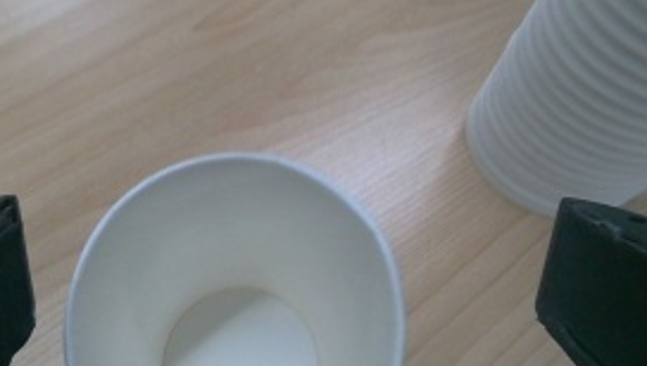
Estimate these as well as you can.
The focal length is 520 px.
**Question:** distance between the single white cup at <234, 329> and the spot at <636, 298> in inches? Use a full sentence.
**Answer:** Between the single white cup at <234, 329> and the spot at <636, 298>, the distance is 5.2 inches.

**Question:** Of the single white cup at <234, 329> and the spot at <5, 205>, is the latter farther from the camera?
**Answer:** No

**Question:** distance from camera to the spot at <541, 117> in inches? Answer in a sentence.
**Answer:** The distance between the camera and the spot at <541, 117> comes out to 7.3 inches.

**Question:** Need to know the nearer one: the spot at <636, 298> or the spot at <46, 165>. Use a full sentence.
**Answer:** Between the spot at <46, 165> and the spot at <636, 298>, the nearer to the camera turns out to be the spot at <636, 298>.

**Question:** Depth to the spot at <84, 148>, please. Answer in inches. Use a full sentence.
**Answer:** From the viewpoint of this photo, the spot at <84, 148> is 8.1 inches away.

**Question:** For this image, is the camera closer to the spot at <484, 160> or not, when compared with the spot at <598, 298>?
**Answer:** No

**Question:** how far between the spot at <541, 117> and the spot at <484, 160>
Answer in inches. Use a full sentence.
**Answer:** Between the spot at <541, 117> and the spot at <484, 160>, the distance is 1.4 inches.

